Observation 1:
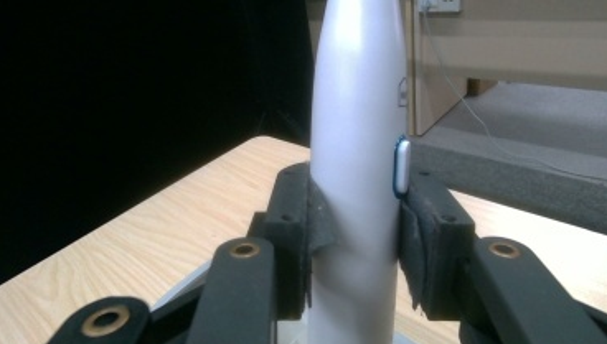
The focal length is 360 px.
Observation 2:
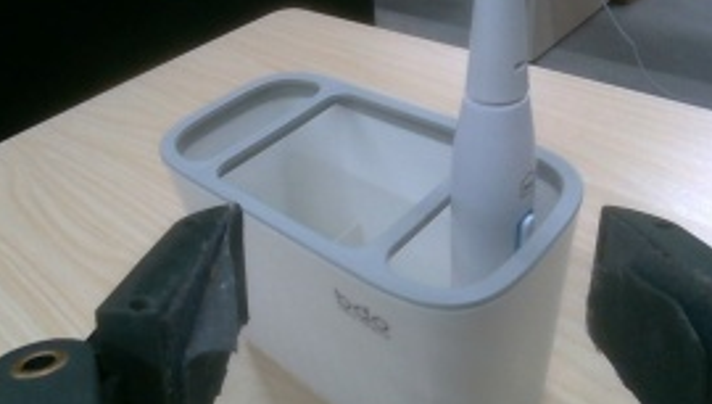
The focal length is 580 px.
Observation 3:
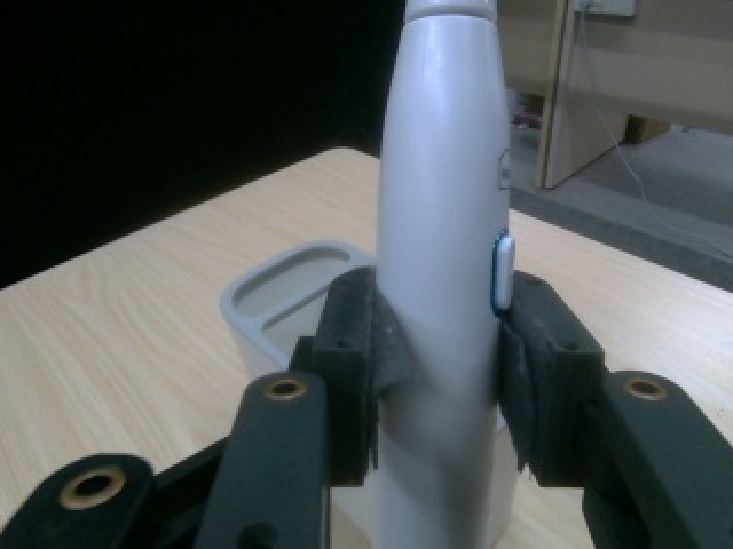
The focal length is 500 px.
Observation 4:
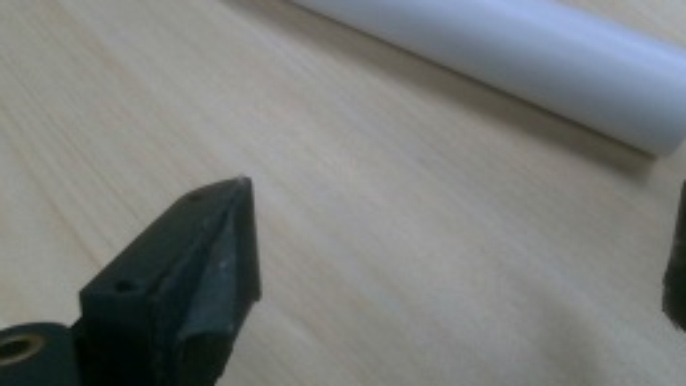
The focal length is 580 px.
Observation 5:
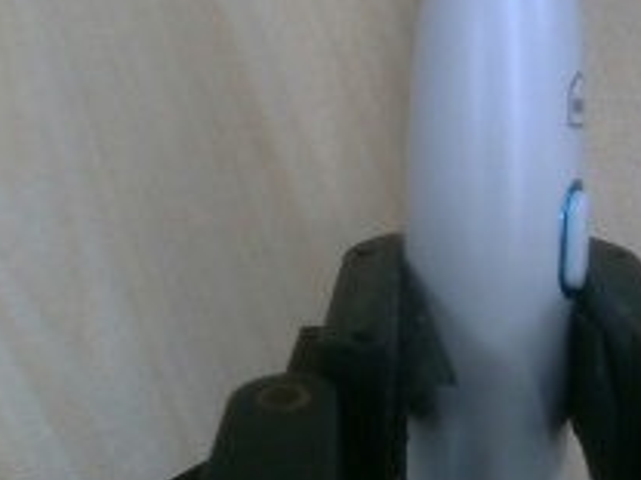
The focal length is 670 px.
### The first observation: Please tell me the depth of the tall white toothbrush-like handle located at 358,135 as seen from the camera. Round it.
I'd say 3 inches.

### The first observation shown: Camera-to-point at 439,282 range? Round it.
Roughly 3 inches from the viewpoint.

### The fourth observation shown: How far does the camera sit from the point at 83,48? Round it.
Somewhere near 6 inches.

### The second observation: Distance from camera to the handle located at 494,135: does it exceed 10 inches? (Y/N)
N

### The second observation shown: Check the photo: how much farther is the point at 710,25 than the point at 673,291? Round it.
Just about 68 inches.

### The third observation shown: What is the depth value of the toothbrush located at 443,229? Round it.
It's 3 inches away.

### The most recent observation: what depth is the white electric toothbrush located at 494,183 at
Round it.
3 inches, roughly.

